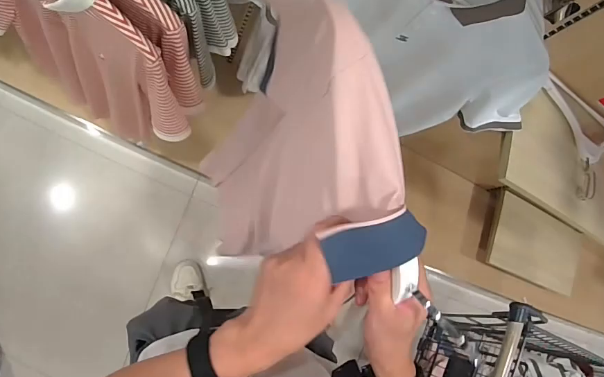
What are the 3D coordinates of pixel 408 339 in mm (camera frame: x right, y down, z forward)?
(100, 141, 371)

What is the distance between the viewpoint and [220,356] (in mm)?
348

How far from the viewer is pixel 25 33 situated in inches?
29.67

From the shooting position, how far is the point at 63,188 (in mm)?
1238

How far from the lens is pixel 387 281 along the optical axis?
35.5 centimetres

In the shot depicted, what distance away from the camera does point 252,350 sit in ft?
1.116

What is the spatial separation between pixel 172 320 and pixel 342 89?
17.94 inches

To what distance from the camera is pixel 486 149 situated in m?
1.610

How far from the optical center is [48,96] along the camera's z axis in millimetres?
1160

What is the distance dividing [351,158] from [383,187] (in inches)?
1.49

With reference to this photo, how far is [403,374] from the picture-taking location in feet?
1.281

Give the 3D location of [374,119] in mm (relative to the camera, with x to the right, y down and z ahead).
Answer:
(60, -57, 346)

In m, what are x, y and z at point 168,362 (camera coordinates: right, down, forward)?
(-0.122, 0.166, 0.363)

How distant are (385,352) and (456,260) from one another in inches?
52.81

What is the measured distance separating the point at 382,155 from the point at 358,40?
9.9 centimetres

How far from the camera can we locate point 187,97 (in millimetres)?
719

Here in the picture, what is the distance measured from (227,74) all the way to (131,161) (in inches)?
16.92
